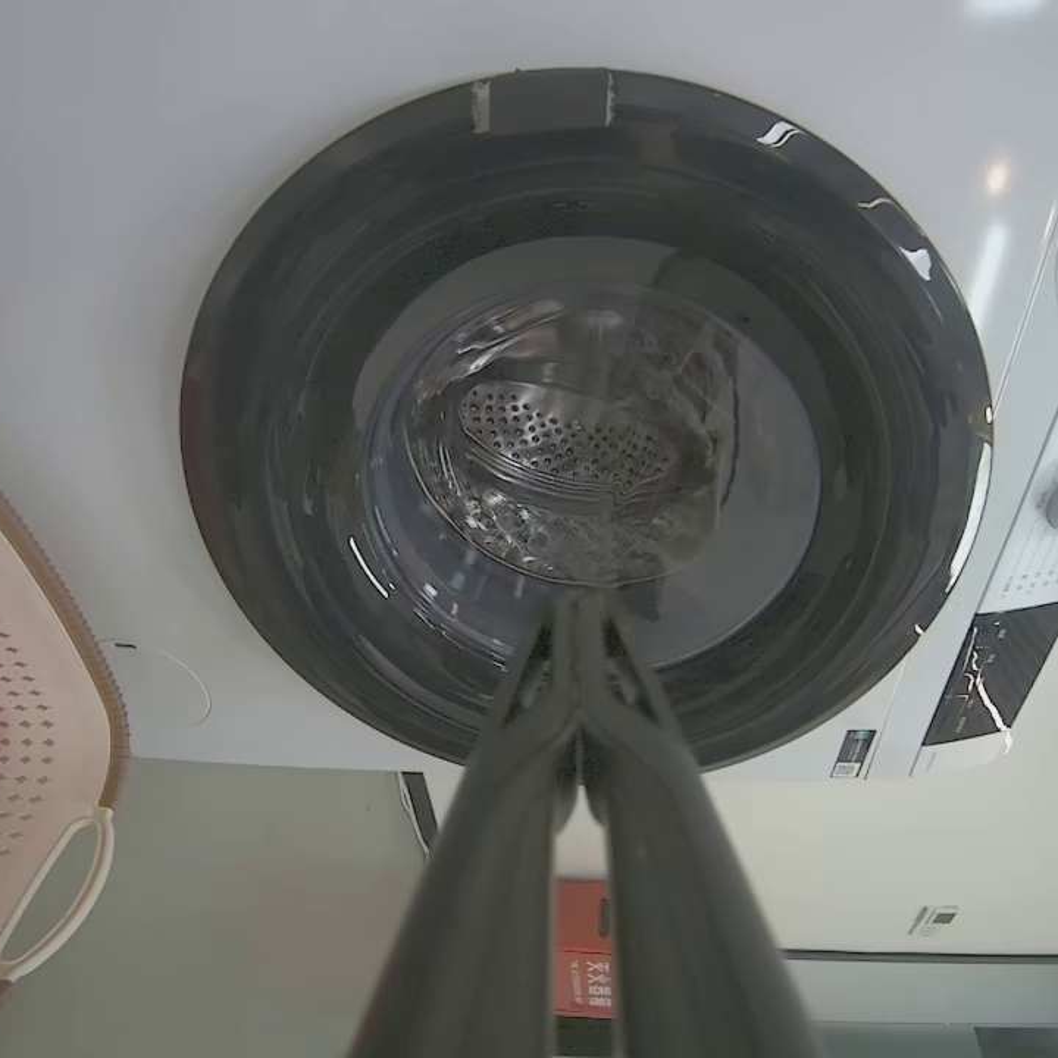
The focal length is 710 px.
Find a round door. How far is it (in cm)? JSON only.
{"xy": [307, 369], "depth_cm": 40.7}
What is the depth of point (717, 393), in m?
0.44
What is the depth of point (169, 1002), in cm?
75.9
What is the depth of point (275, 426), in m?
0.43
